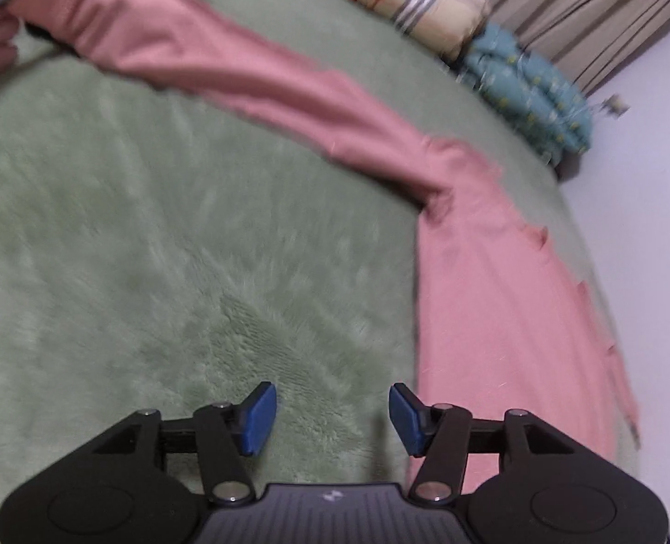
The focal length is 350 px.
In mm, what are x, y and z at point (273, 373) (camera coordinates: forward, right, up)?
(147, -27, -45)

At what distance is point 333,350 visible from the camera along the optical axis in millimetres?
171

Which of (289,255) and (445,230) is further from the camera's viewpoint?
(445,230)

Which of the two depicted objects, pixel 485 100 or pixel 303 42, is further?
pixel 485 100

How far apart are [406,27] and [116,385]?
1.18 meters

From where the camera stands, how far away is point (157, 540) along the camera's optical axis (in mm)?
38

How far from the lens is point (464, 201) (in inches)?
13.87

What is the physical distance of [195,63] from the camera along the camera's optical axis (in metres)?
0.21

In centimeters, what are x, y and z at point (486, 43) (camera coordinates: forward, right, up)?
(98.8, 56.0, 87.2)

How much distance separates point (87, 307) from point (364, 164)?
8.74 inches

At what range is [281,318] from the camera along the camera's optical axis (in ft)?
0.54

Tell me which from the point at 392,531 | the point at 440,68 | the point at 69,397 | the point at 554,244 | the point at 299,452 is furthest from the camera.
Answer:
the point at 440,68

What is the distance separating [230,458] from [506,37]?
4.964 feet

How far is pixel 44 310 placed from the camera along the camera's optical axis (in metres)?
0.11

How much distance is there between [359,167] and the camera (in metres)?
0.27

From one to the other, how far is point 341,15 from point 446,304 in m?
0.70

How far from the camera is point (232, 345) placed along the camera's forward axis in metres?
0.14

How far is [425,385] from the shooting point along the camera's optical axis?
0.19m

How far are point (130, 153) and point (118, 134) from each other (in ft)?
0.07

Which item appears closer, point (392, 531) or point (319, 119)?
point (392, 531)

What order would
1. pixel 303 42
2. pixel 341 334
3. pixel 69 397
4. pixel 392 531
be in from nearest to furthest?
pixel 392 531
pixel 69 397
pixel 341 334
pixel 303 42

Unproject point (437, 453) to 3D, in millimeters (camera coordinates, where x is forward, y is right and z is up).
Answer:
(71, 25, -42)

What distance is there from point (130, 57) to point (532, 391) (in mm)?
428
